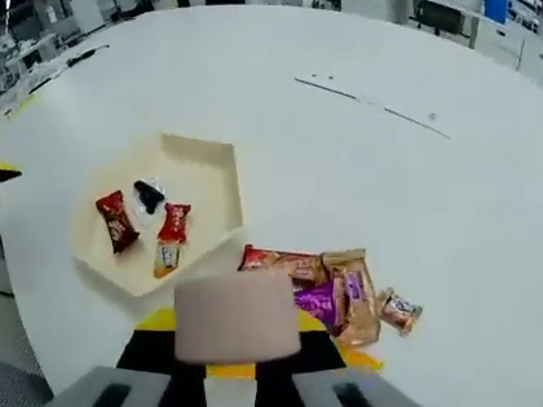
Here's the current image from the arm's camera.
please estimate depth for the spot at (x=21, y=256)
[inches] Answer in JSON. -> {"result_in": 10.2}
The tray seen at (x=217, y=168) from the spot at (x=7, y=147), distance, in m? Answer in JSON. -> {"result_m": 0.670}
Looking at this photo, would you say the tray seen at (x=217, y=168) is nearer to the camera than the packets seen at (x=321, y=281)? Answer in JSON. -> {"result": false}
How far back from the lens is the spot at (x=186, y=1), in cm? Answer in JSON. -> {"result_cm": 273.6}
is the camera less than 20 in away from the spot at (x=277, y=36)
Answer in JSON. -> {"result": false}
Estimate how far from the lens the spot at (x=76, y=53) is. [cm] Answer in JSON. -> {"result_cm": 96.5}
